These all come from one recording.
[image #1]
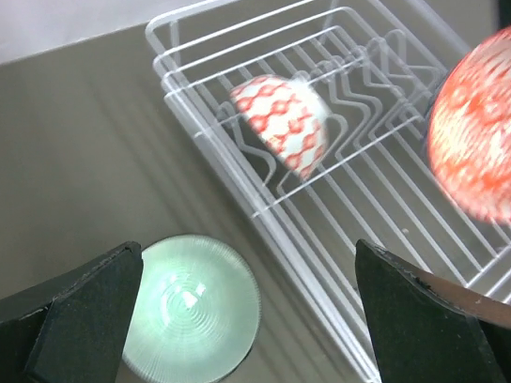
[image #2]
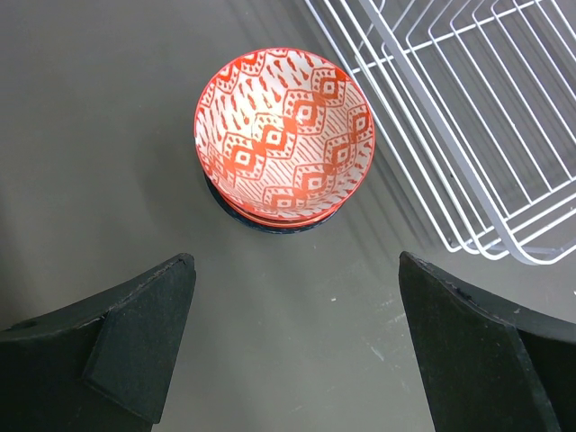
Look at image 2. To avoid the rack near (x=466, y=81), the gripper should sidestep left.
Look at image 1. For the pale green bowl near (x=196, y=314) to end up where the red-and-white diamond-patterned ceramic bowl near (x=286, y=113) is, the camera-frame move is 76 millimeters to the right, 169 millimeters up and 10 millimeters forward.
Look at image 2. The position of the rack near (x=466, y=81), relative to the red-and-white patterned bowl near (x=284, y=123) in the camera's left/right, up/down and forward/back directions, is 195 millimeters to the right, 75 millimeters up and 107 millimeters forward.
